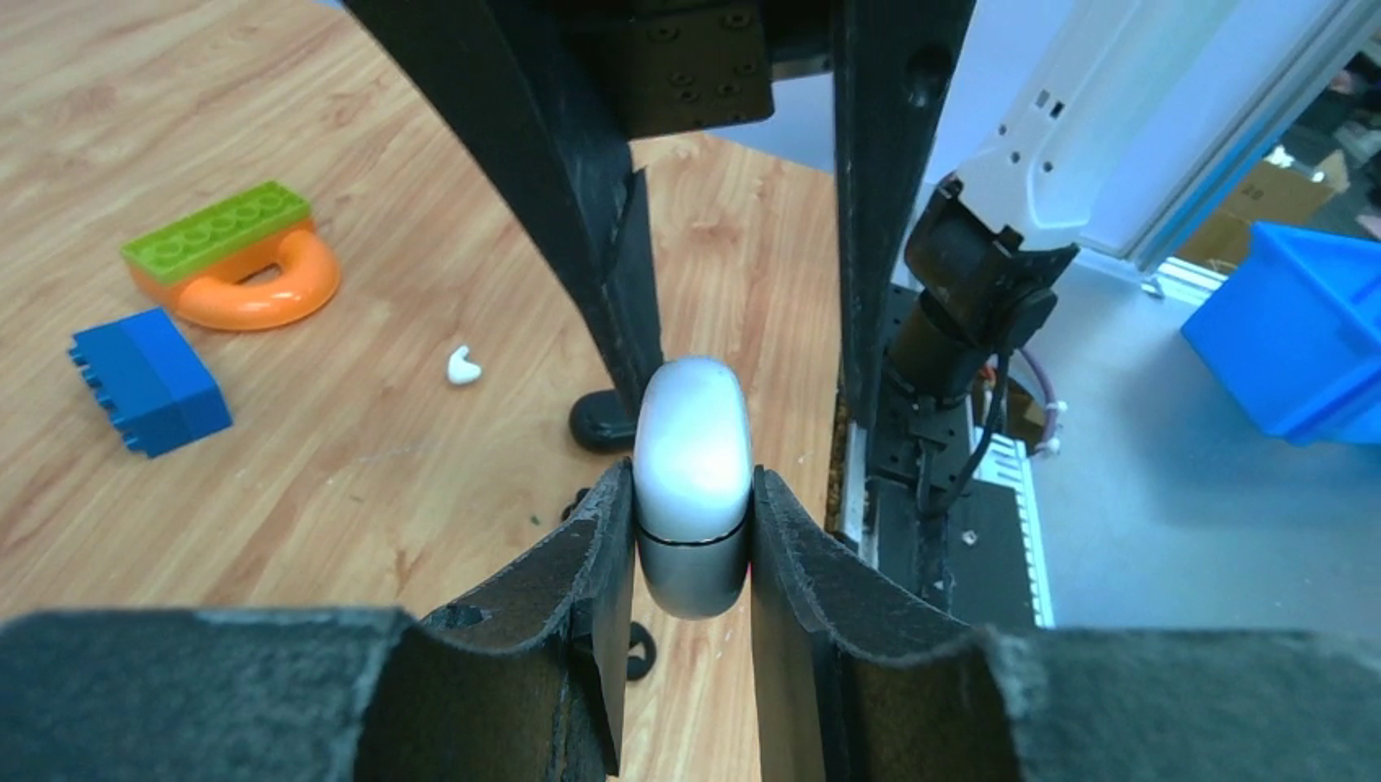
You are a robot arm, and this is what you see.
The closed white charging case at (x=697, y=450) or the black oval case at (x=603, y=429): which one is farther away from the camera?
Farther: the black oval case
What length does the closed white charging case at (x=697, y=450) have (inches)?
2.0 inches end to end.
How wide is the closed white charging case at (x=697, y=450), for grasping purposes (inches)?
It measures about 0.8 inches.
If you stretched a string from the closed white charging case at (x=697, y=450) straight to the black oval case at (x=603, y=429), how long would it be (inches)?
My estimate is 10.7 inches.
